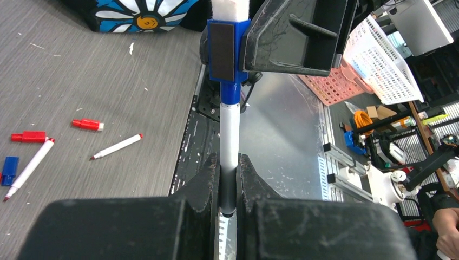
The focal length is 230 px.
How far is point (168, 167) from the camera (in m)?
0.414
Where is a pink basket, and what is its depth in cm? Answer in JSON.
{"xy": [335, 88], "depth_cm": 86.3}
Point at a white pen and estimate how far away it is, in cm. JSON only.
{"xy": [129, 141], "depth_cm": 38.0}
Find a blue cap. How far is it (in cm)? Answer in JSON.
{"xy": [12, 161], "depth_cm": 27.4}
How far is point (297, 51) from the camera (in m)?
0.122
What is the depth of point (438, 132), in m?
2.786
